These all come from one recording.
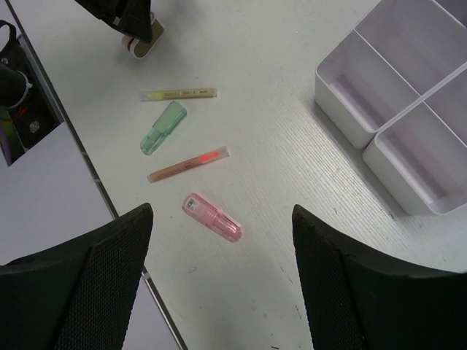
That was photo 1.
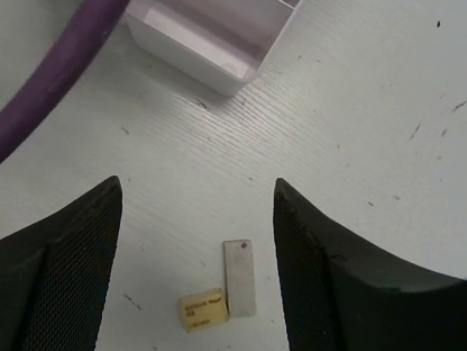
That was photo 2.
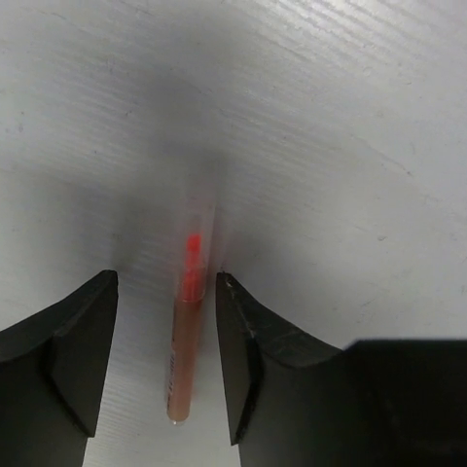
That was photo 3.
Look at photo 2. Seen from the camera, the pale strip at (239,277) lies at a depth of 320 mm.
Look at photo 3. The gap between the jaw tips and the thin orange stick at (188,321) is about 22 mm.
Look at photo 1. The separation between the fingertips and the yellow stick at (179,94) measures 300 mm.
